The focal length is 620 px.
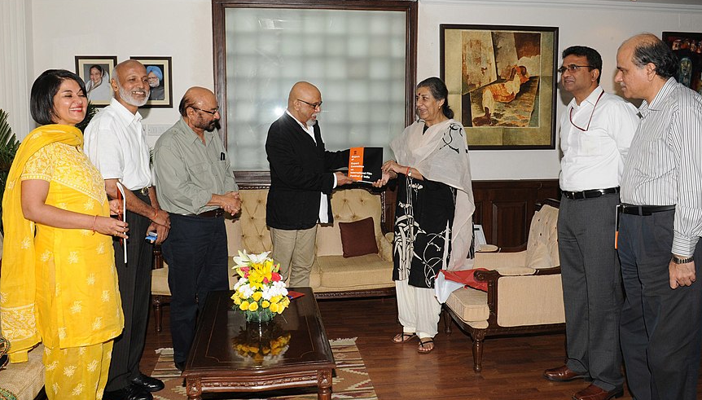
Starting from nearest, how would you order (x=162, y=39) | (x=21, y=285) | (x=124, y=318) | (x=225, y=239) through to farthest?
(x=21, y=285) → (x=124, y=318) → (x=225, y=239) → (x=162, y=39)

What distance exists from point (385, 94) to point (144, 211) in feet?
9.92

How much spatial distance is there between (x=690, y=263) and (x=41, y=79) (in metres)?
2.99

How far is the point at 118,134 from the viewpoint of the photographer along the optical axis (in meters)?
3.34

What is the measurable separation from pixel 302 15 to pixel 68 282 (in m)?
3.68

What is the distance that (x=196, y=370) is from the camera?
2.72 m

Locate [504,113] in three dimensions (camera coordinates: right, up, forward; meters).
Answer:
(1.47, 0.83, 5.94)

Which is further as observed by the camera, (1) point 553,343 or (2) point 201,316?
(1) point 553,343

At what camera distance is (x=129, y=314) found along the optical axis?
3.49 m

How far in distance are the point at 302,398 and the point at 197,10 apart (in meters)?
3.54

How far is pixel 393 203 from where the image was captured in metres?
5.91

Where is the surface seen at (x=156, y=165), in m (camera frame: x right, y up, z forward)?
(-1.20, 0.21, 3.86)

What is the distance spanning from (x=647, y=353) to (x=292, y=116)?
2636mm

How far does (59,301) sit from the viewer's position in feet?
8.88

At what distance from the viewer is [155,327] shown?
5.06 m

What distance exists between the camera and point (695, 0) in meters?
5.86

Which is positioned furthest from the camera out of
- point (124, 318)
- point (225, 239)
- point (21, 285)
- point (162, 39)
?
point (162, 39)

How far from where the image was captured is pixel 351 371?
13.5ft

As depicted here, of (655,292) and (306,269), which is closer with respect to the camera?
(655,292)

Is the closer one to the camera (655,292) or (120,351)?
(655,292)

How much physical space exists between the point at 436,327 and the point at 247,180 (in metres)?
2.26

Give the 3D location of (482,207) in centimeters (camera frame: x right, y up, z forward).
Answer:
(125, -7, 591)

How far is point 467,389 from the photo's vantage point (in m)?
3.85
